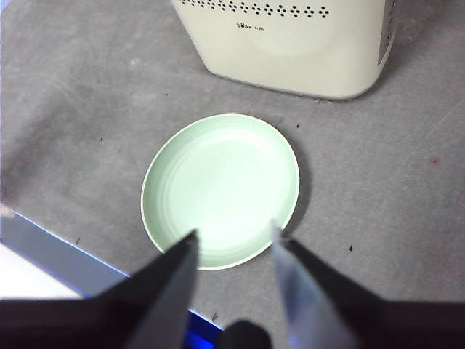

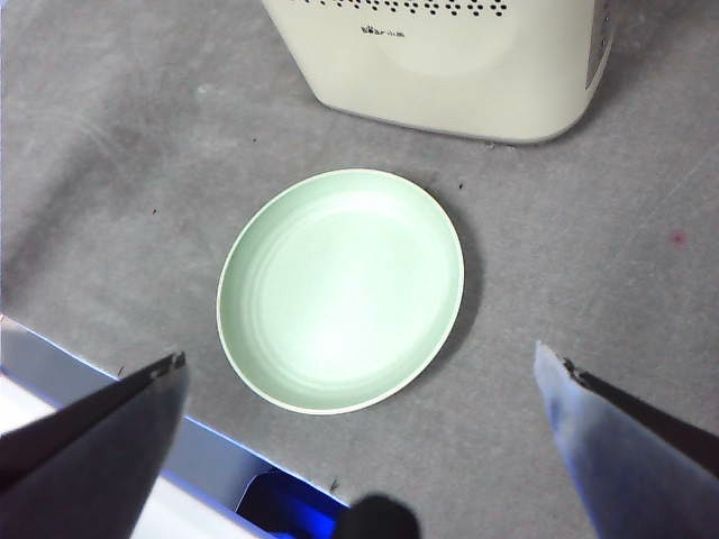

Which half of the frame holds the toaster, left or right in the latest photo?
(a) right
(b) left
(a)
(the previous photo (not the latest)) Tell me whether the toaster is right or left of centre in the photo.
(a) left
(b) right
(b)
